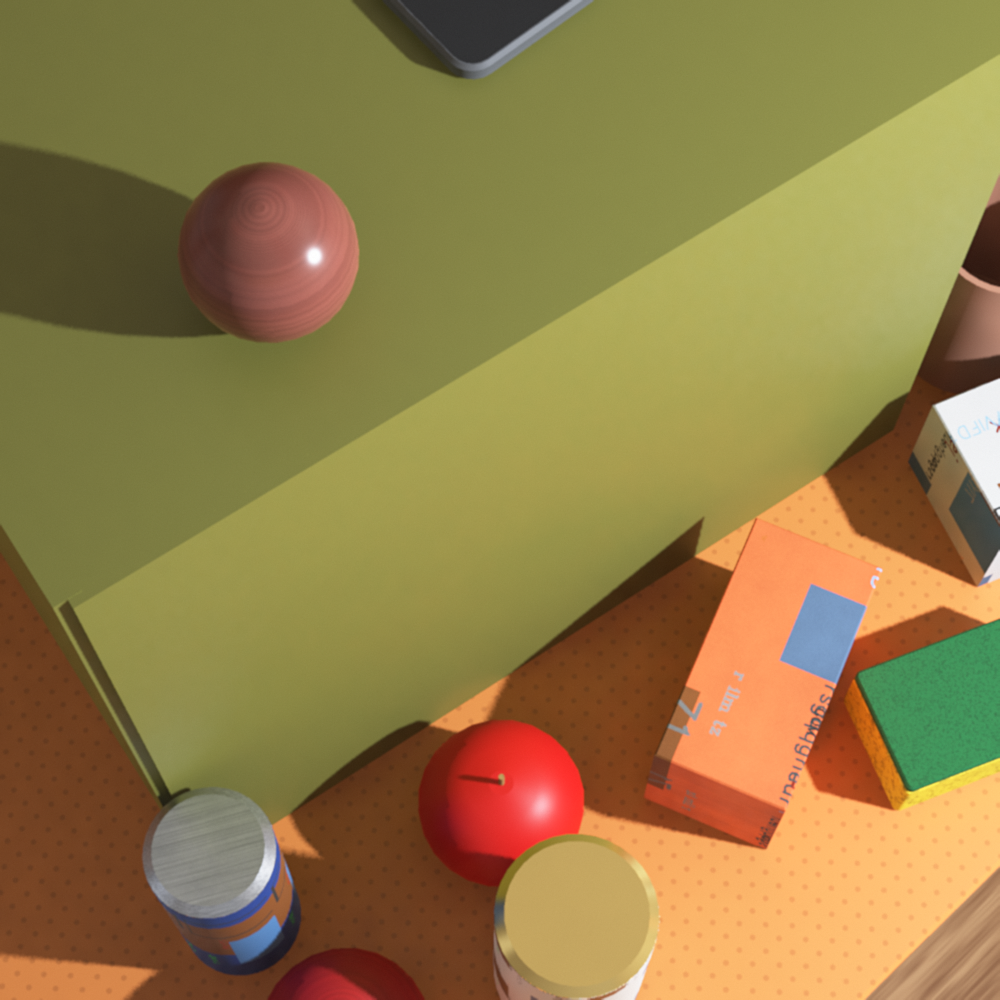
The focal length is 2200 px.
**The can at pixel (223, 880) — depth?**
About 866 millimetres.

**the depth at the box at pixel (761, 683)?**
About 961 millimetres.

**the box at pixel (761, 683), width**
About 61 millimetres.

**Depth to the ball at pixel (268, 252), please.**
About 666 millimetres.

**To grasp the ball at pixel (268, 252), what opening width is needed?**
About 56 millimetres.

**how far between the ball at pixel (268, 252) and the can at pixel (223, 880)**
About 304 millimetres.

